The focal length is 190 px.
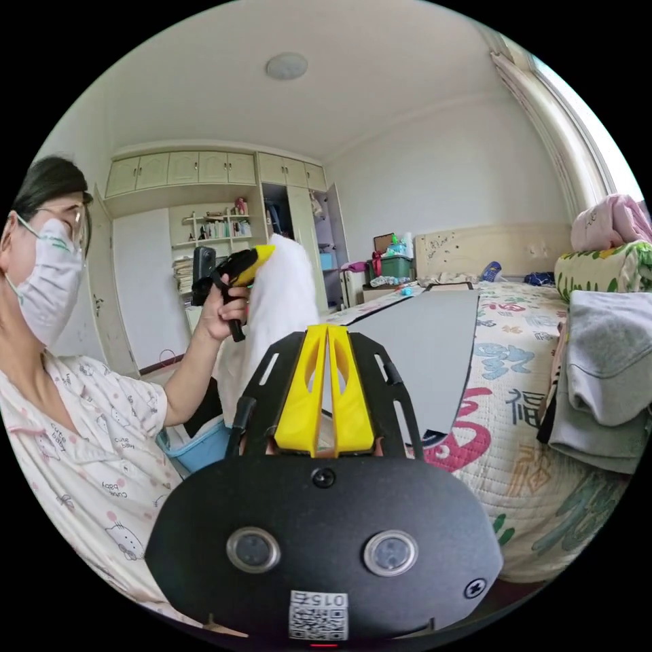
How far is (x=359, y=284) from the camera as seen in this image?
3.844 meters

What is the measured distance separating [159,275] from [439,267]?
5259 mm

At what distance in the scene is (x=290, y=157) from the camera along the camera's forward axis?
3.410 metres

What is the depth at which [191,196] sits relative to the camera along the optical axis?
271.3 centimetres

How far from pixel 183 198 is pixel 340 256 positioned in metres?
3.823

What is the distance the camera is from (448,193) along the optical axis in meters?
2.423

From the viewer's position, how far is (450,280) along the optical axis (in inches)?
95.71

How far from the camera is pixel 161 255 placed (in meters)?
2.773

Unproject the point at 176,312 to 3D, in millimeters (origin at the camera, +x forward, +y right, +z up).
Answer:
(3172, -3041, 326)

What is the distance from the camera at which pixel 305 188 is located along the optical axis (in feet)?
12.597

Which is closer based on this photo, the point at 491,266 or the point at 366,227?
the point at 491,266

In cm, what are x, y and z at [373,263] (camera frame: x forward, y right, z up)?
(344.7, 89.7, 124.7)

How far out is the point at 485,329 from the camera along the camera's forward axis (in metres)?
0.673

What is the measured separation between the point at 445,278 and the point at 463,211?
1.320 m

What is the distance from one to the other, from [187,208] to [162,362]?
3.283 metres

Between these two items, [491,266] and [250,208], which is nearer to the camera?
[491,266]

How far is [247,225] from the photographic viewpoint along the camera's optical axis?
373.1cm

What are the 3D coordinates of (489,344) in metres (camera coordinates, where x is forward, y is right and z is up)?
(0.553, 0.600, -0.058)

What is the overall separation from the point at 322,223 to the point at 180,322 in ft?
13.138

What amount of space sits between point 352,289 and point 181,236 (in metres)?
3.788

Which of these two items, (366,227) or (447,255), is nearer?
(447,255)
